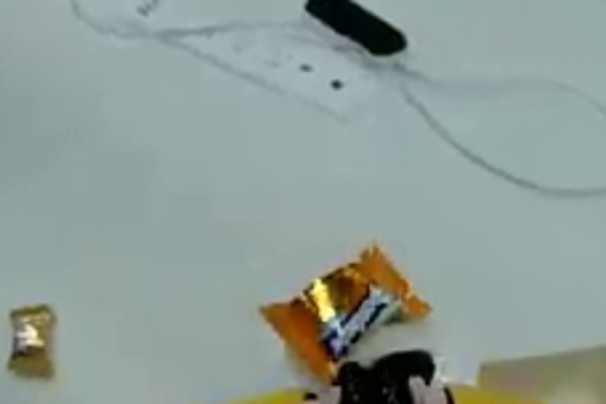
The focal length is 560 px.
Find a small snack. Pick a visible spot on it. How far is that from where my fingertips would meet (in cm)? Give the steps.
Where the fingertips would meet: pixel (425, 360), depth ≈ 12.8 cm
Small snack: pixel (360, 296), depth ≈ 14.7 cm
Ahead = object depth - fingertip depth = 14.7 - 12.8 = 1.9 cm
Right of the fingertips ≈ -1.6 cm
Down from the fingertips ≈ -1.1 cm
Straight-line distance = √(ahead² + right² + down²) = √(1.9² + (-1.6)² + (-1.1)²) = 2.7 cm
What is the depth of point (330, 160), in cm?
38.5
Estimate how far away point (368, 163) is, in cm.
38.6
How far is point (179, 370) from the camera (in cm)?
25.9
